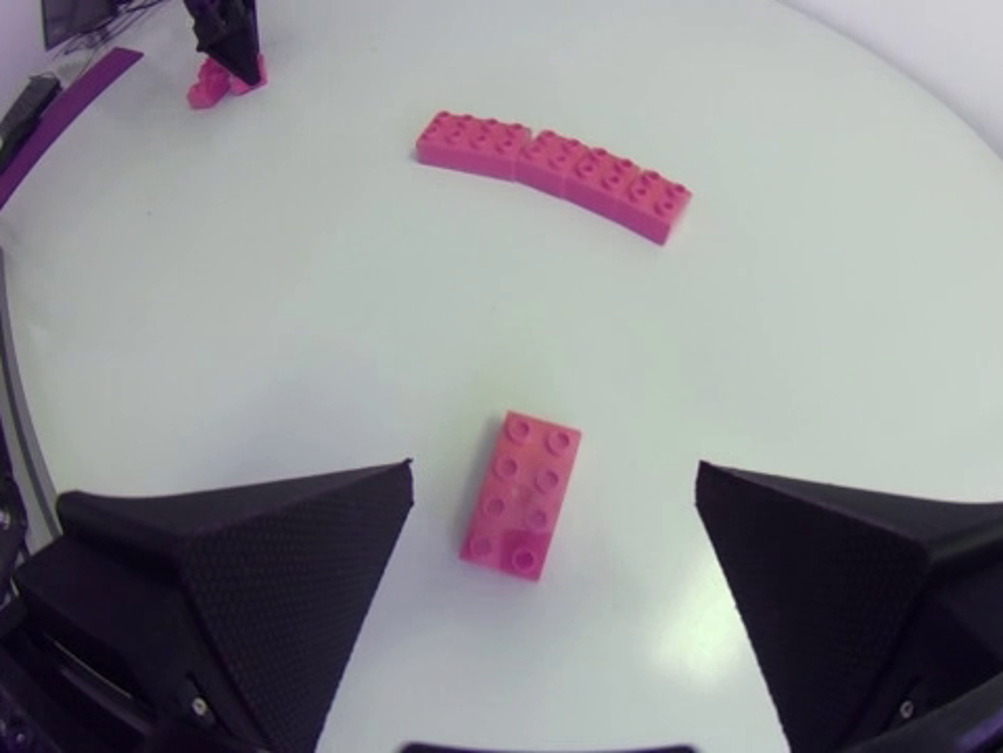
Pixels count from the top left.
| lens-to-large brick at 521,492 distance | 172 millimeters |
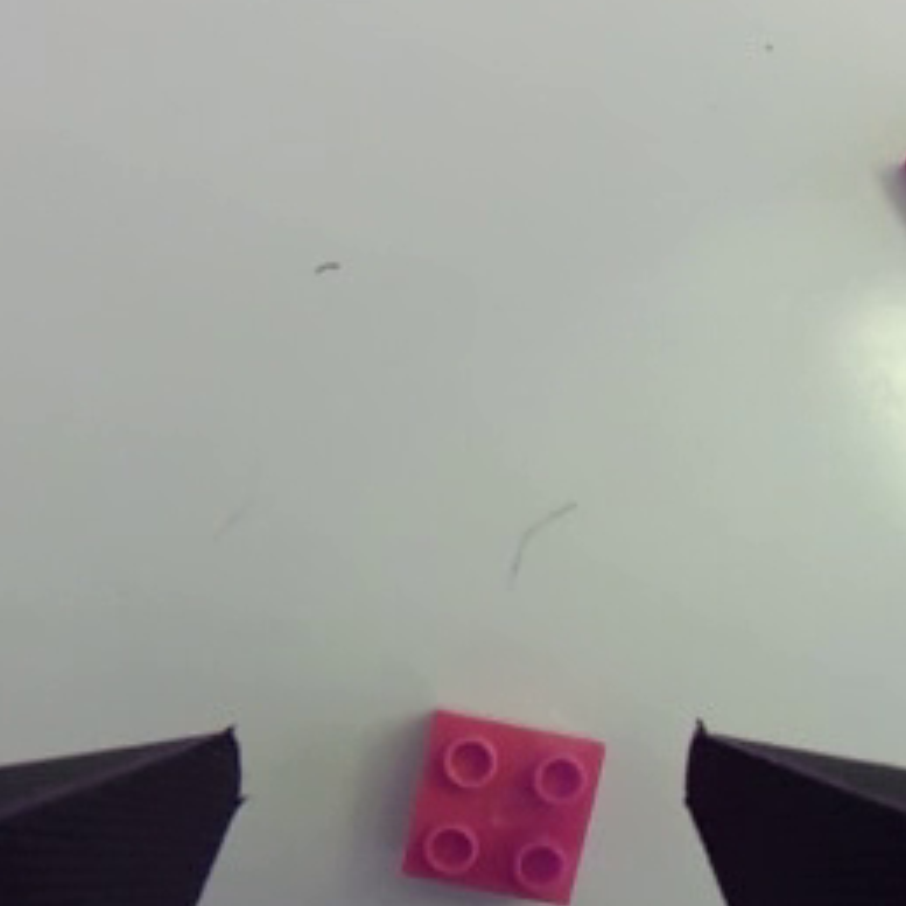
| lens-to-small red square brick at 505,809 distance | 136 millimeters |
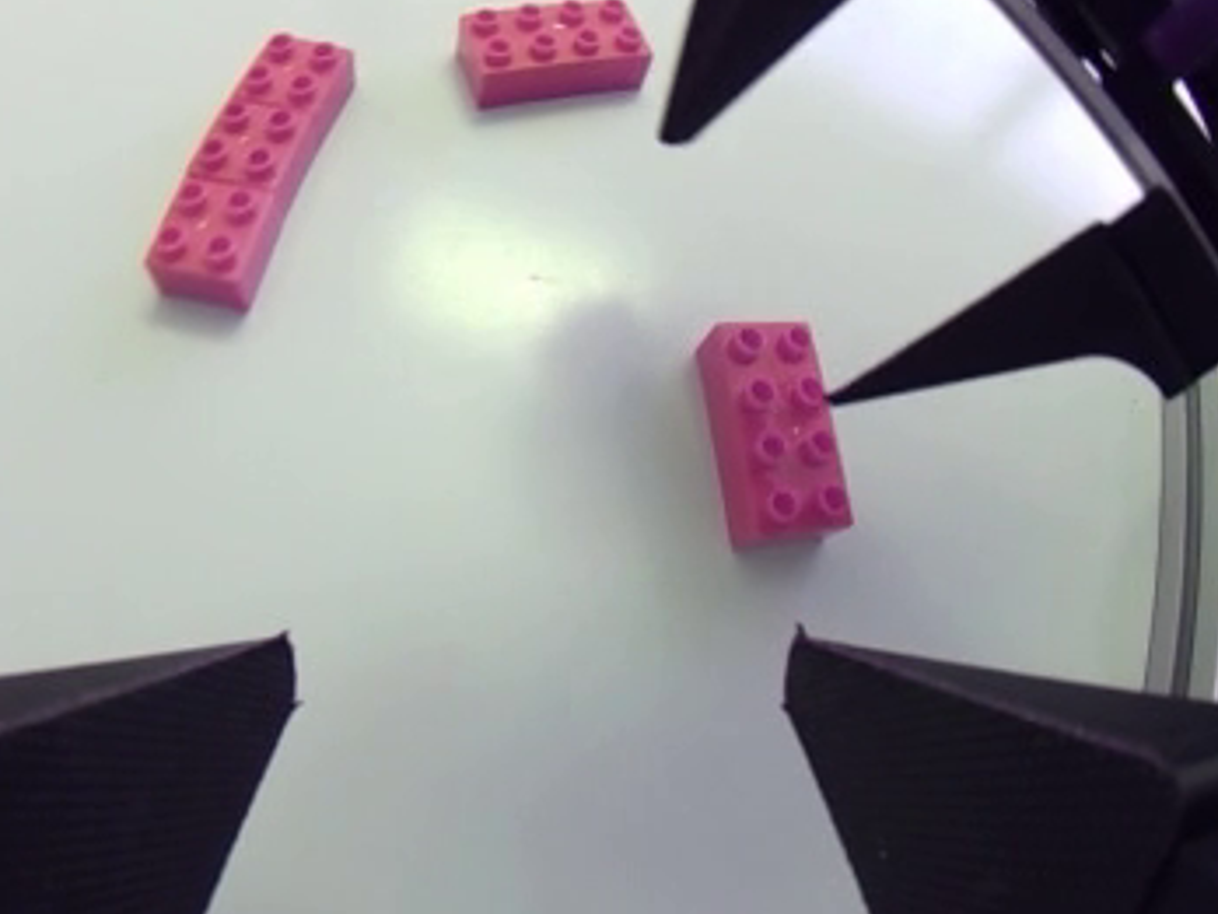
| lens-to-red four-by-two brick at 771,432 distance | 211 millimeters |
